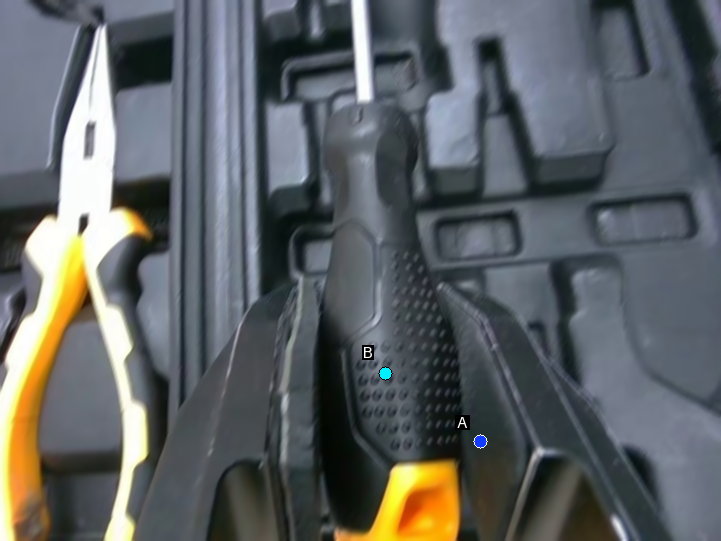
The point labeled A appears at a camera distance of 7 cm.
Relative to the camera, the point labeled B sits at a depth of 7 cm.
